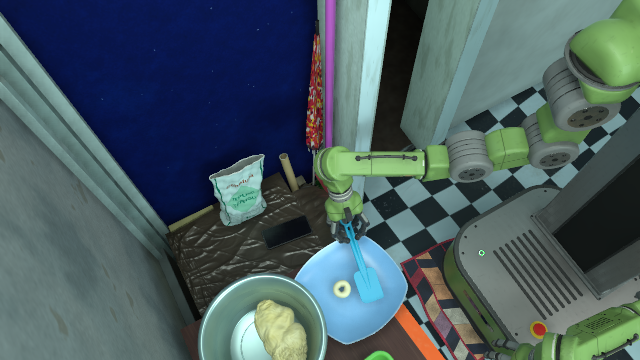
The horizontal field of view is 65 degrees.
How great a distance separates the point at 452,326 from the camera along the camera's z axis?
1.634 metres

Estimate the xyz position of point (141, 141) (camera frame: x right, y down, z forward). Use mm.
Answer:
(-426, -92, 1204)

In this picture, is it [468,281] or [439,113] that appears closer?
[468,281]

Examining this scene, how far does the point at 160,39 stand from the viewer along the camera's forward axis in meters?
0.989

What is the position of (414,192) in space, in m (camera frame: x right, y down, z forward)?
(0.348, 0.046, 1.856)

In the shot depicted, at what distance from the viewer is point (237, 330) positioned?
1285 mm

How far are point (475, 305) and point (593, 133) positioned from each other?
0.942 meters

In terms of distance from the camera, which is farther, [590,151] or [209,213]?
[590,151]

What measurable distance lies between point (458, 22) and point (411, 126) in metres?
0.597

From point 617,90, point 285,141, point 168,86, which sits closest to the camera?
point 617,90

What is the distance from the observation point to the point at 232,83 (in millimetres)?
1203

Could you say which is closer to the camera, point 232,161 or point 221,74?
point 221,74

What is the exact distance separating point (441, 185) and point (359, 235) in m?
0.662

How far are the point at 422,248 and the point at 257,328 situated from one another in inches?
28.99

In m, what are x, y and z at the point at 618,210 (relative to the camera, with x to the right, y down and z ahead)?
(0.711, 0.073, 1.200)

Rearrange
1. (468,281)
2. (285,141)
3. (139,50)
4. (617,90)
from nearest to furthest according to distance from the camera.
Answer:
(617,90) → (139,50) → (468,281) → (285,141)

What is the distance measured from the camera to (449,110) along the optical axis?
165.7cm

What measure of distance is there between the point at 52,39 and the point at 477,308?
1.272 m

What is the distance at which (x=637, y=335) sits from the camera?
40.72 inches

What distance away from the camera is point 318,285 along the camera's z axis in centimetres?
133.6

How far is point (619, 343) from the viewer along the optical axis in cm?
102.0

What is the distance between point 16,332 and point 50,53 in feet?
1.864

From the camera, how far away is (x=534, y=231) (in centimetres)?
151.6
